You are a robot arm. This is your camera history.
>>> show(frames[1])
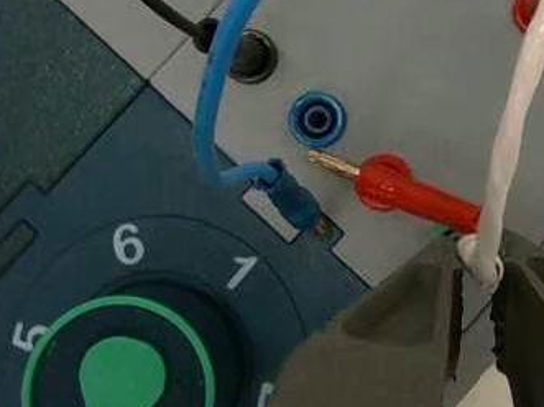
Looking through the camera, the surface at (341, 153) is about 171 mm away.
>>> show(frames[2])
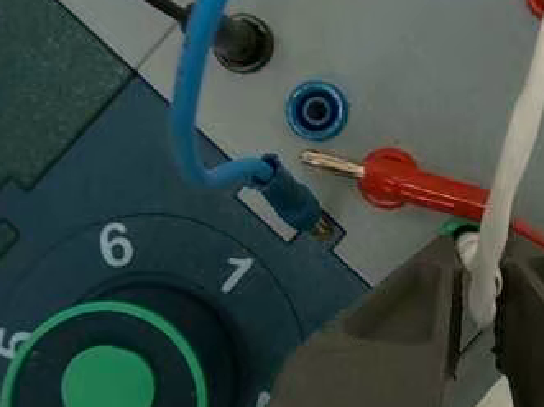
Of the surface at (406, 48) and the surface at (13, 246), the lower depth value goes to the surface at (406, 48).
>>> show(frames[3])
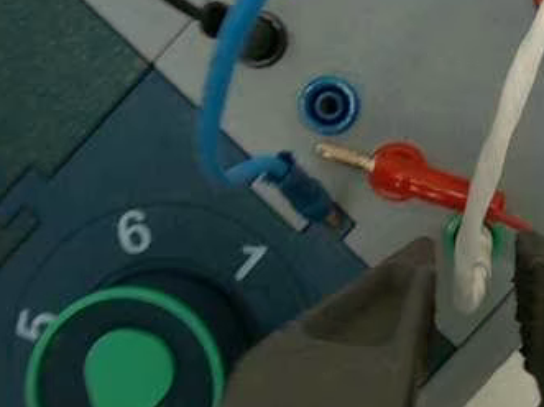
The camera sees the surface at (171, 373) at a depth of 157 mm.
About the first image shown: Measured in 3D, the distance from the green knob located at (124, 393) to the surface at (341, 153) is 70 mm.
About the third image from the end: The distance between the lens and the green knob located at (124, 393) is 163 mm.
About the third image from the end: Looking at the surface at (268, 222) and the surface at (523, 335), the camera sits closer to the surface at (523, 335).
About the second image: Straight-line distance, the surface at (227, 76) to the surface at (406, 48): 42 mm.
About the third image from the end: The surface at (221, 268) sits 180 mm from the camera.
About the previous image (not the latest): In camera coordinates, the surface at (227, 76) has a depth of 166 mm.
